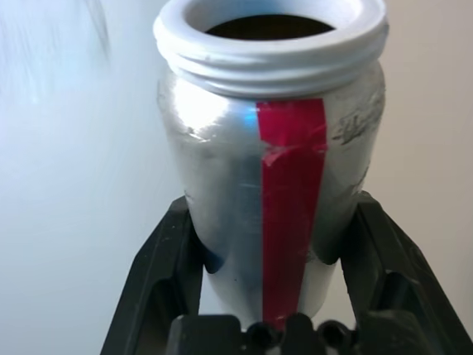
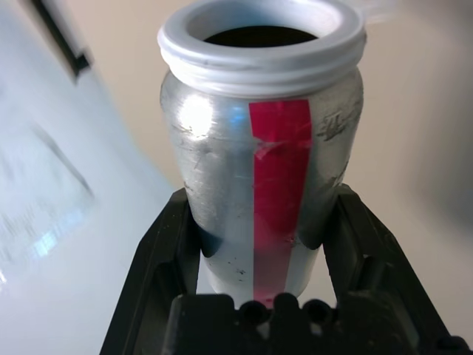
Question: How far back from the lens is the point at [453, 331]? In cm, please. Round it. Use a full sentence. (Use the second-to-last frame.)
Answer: In camera coordinates, the point at [453, 331] has a depth of 6 cm.

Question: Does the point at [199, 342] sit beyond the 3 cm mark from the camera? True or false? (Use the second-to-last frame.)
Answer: true

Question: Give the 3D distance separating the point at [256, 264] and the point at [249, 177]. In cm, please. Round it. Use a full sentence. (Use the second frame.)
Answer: The real-world distance between the point at [256, 264] and the point at [249, 177] is approximately 4 cm.

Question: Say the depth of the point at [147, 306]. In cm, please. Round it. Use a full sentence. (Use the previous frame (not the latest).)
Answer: The z-distance from the camera to the point at [147, 306] is 7 cm.

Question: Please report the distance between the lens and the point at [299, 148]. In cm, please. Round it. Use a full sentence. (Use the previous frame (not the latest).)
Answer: The distance between the lens and the point at [299, 148] is 6 cm.

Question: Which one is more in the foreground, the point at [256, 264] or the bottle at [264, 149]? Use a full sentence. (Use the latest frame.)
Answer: Checking the point at [256, 264] against the bottle at [264, 149], the one with less depth is the bottle at [264, 149].

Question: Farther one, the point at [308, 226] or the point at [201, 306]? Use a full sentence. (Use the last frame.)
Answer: When the point at [308, 226] and the point at [201, 306] are compared by camera distance, the farther is the point at [308, 226].

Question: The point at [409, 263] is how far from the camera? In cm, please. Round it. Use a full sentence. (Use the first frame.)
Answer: The image puts the point at [409, 263] at a depth of 7 cm.

